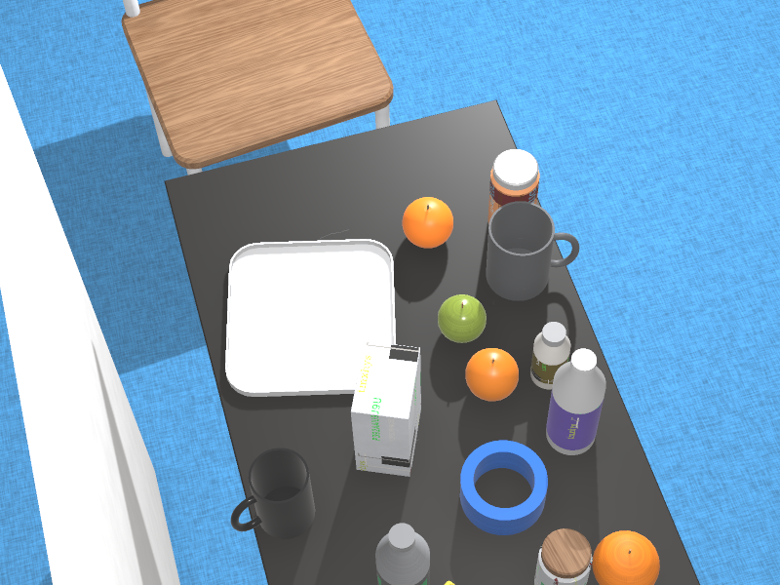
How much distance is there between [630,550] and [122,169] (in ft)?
6.175

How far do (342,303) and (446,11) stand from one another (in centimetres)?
166.1

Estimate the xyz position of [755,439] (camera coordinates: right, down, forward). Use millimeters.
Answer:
(720, 289, 2911)

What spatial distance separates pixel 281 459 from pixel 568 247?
1.477 meters

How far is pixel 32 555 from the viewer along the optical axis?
2.820m

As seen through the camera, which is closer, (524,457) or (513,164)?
(524,457)

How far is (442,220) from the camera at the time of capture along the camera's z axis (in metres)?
2.017

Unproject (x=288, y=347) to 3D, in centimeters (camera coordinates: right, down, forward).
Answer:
(-13.7, 7.4, 198.2)

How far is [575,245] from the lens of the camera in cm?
196.6

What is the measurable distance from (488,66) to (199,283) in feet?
5.096

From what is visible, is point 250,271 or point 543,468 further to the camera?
point 250,271

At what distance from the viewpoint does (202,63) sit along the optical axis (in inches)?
112.20

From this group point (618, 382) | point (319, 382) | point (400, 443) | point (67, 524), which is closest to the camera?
point (67, 524)

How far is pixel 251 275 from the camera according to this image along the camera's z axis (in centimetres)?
204.3

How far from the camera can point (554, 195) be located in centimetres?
322.9

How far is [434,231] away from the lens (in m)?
2.014

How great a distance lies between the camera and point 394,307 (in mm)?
2000
